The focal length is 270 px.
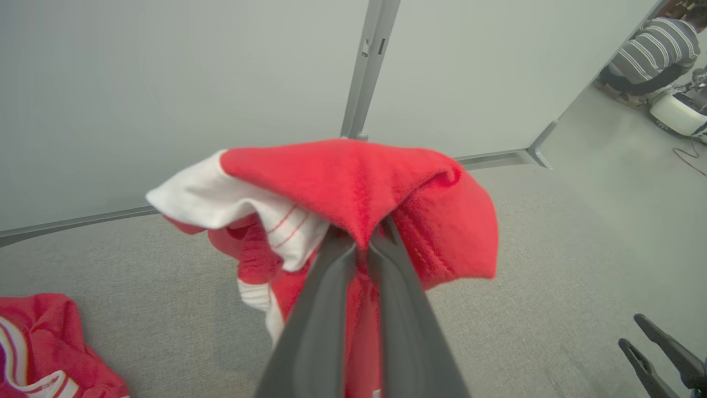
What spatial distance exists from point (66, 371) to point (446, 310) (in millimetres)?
376

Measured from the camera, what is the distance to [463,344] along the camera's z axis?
31.6 centimetres

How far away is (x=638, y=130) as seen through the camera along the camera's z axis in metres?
1.804

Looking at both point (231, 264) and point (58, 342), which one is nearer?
point (58, 342)

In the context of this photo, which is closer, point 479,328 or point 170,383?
point 170,383

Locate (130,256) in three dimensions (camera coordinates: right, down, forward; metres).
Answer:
(-0.248, 0.073, 0.293)

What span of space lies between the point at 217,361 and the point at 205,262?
0.107 m

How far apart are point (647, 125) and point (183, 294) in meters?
2.889

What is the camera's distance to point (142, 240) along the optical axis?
0.307m

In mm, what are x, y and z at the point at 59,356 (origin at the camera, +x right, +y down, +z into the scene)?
(-245, 138, 206)

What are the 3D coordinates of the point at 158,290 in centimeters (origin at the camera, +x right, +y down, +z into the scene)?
(-20.6, 10.5, 27.8)

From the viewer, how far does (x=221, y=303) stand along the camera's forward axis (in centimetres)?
28.5

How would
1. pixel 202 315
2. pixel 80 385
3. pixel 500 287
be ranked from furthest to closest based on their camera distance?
pixel 500 287 → pixel 202 315 → pixel 80 385

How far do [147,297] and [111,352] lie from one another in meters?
0.054

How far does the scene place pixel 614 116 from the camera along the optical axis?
185.4cm

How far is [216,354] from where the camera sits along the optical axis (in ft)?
0.841

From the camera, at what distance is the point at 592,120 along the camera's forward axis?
175.1cm

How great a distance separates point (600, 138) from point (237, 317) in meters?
2.183

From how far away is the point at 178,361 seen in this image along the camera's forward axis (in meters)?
0.245

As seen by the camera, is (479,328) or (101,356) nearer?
(101,356)

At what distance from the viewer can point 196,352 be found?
0.253m

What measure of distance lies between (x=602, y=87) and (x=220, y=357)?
2956 millimetres

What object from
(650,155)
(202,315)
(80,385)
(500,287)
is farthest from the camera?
(650,155)
